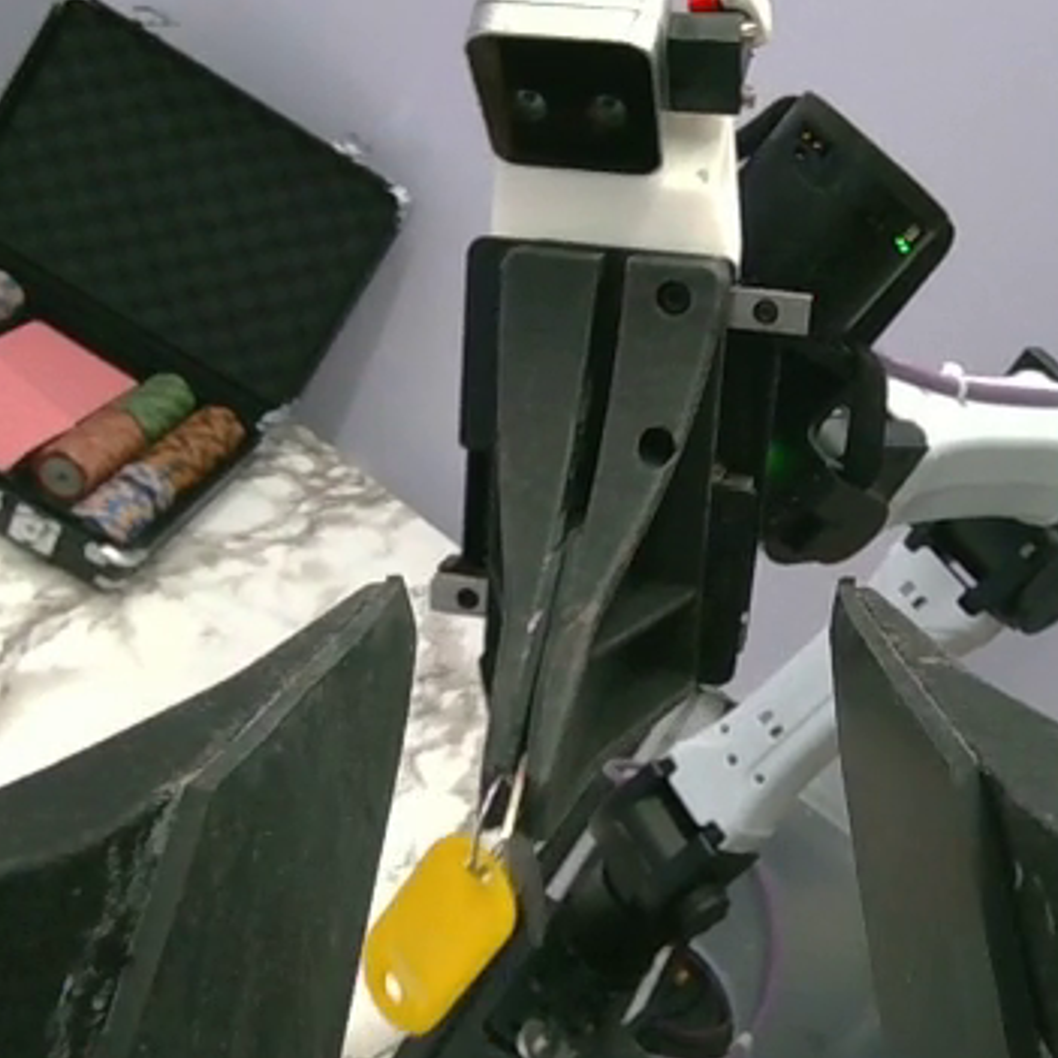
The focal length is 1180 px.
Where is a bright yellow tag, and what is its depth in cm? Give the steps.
Pixel: (438, 929)
Edges: (392, 900), (484, 969)
Size in the image = sqrt((484 - 392)^2 + (969 - 900)^2) = 115 px
Physical size: about 2.1 cm
Distance = focal length * physical size / size in the image = 1180 * 2.1 / 115 = 21.5 cm
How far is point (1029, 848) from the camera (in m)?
0.07
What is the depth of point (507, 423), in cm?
25.3
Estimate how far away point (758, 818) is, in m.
0.65
